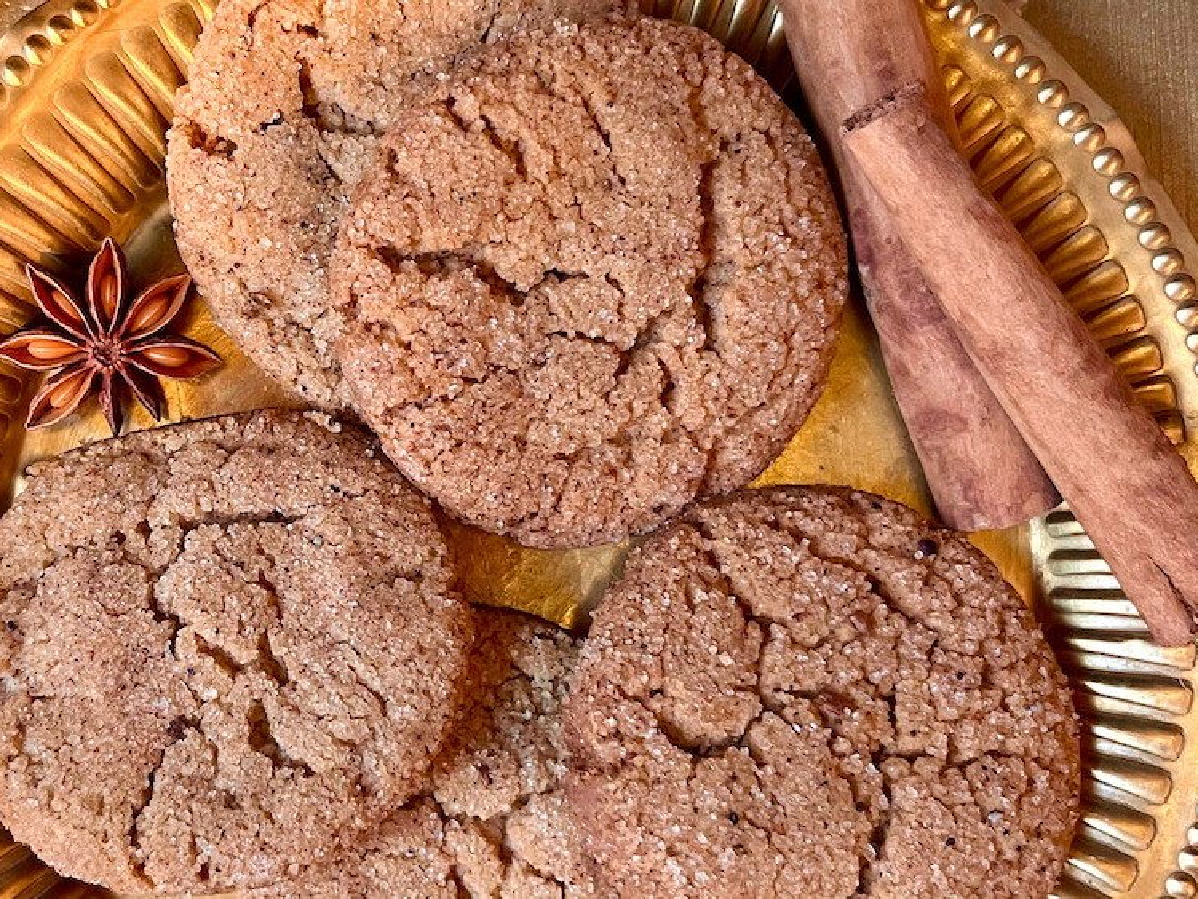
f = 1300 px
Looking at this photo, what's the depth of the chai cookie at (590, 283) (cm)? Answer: Depth: 16 centimetres.
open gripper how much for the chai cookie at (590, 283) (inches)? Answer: Just about 3 inches.
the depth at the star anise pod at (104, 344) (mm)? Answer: The depth is 188 millimetres.
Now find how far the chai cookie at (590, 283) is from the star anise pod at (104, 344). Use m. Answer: Close to 0.07 metres.
